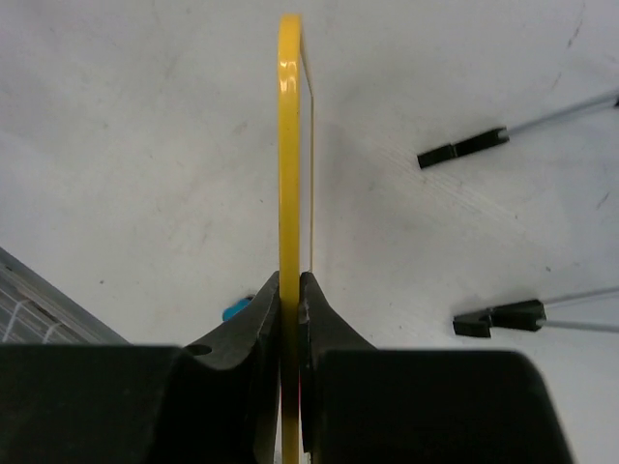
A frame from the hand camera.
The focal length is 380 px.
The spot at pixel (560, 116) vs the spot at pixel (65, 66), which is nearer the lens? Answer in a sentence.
The closer one is the spot at pixel (560, 116).
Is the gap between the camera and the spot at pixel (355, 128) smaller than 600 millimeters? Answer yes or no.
yes
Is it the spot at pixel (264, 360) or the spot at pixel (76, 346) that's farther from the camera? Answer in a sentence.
It would be the spot at pixel (264, 360).
